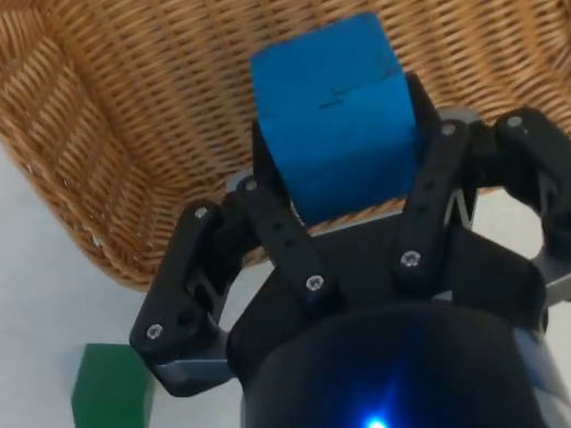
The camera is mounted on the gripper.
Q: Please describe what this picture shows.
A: A black robotic gripper holds a blue block over a woven basket, with a green block resting on a pale surface nearby.
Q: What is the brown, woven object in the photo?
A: A wicker basket
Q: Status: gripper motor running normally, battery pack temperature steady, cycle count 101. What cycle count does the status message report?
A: 101 cycles
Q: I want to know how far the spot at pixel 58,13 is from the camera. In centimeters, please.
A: 32.5 cm
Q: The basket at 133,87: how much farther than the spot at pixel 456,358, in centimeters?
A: 23.6 cm
